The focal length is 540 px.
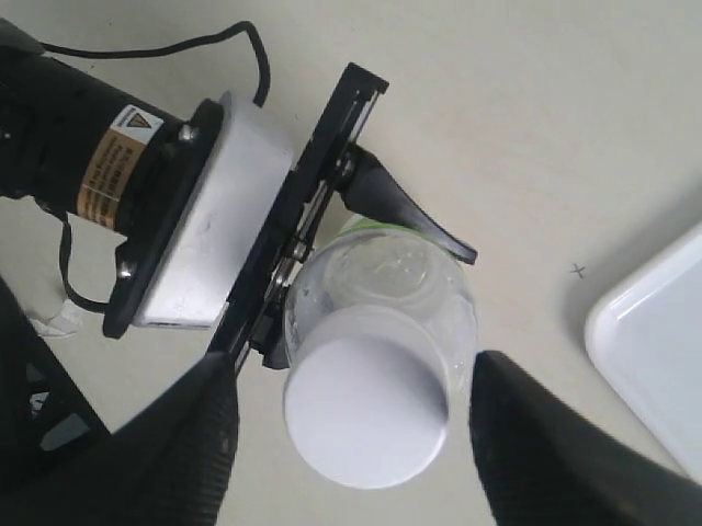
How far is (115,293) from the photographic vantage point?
0.169 m

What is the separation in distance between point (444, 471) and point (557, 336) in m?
0.110

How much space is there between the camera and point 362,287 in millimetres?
165

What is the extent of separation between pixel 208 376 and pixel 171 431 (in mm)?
19

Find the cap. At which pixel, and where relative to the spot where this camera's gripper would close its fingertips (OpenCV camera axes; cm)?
(364,412), offset (0.2, 0.6, 0.5)

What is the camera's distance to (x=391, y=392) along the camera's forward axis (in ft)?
0.409

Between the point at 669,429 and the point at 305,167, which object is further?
the point at 669,429

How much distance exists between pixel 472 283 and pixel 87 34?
338 millimetres

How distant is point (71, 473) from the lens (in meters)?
0.073

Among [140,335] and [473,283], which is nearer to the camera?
[473,283]

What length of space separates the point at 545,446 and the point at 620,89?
0.315m

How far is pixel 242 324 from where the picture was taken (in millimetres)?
249

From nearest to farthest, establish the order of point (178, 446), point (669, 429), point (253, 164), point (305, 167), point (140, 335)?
point (178, 446), point (253, 164), point (305, 167), point (669, 429), point (140, 335)

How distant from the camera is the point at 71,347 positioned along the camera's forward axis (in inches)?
15.85

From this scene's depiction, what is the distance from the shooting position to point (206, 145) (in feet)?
0.507

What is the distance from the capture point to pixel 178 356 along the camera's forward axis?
15.07 inches

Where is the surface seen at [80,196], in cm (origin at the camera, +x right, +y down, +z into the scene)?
(-10.6, -1.8, 21.5)

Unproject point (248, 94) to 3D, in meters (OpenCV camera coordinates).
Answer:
(-0.072, -0.104, 0.384)
